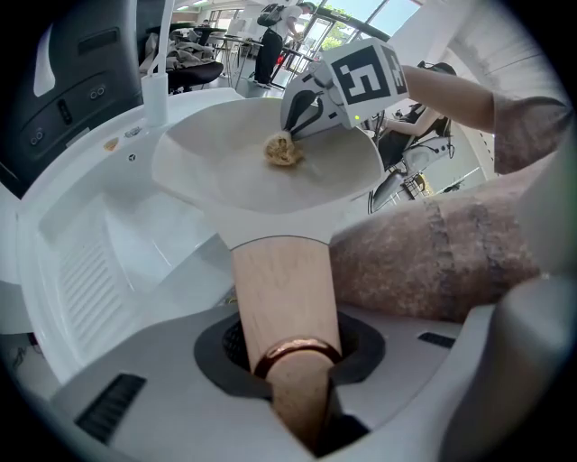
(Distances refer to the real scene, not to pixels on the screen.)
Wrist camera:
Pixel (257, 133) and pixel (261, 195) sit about 13.9 centimeters from each other.
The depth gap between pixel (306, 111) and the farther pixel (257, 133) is 3.1 centimeters.
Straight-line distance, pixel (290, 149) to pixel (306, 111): 8.1 centimeters.
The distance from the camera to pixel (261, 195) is 19.8 centimeters.
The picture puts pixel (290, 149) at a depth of 21.1 centimeters.
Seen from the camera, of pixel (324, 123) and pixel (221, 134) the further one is pixel (221, 134).
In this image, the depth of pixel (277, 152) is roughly 21.3 centimeters.
